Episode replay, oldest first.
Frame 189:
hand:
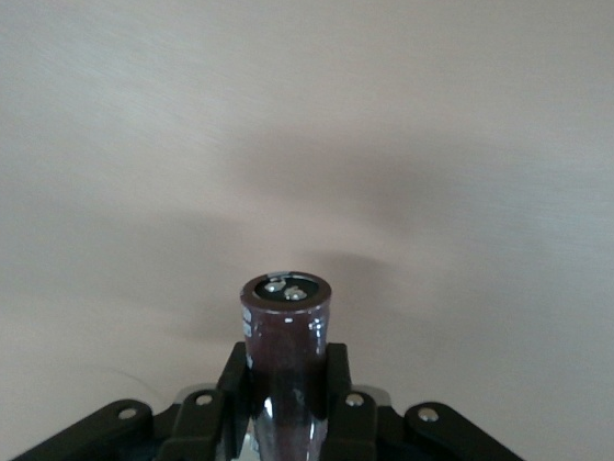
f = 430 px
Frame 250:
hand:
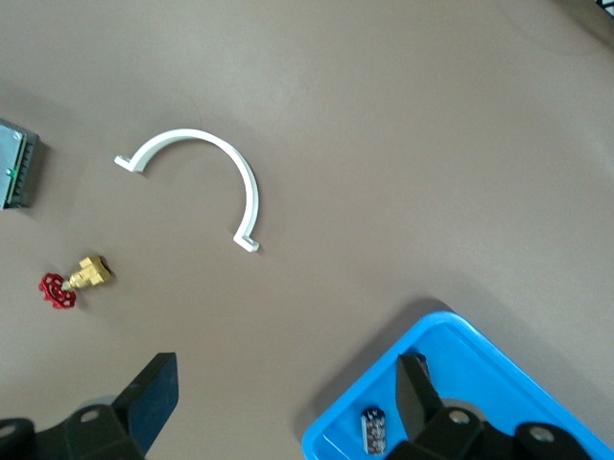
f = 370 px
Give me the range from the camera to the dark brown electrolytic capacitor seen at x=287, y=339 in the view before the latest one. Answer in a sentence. The range from the camera to the dark brown electrolytic capacitor seen at x=287, y=339 in the view before the latest one is 13 cm.
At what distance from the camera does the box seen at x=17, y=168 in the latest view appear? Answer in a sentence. Along the camera's viewing axis, the box seen at x=17, y=168 in the latest view is 45 cm out.
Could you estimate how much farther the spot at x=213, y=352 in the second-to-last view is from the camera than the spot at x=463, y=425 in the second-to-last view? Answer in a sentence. Along the optical axis, the spot at x=213, y=352 in the second-to-last view is offset behind the spot at x=463, y=425 in the second-to-last view by 11 cm.
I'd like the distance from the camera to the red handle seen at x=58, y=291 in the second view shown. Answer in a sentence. By my estimate, the red handle seen at x=58, y=291 in the second view shown is 46 cm from the camera.
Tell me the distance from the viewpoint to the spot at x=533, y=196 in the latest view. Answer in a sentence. The range from the camera to the spot at x=533, y=196 in the latest view is 42 cm.
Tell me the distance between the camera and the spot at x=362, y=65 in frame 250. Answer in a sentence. The camera sees the spot at x=362, y=65 in frame 250 at a depth of 42 cm.
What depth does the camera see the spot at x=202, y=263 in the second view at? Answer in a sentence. The spot at x=202, y=263 in the second view lies at roughly 47 cm from the camera.
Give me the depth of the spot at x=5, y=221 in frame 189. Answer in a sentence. Looking through the camera, the spot at x=5, y=221 in frame 189 is about 20 cm away.
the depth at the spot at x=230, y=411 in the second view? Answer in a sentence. From where the picture was taken, the spot at x=230, y=411 in the second view is about 50 cm away.
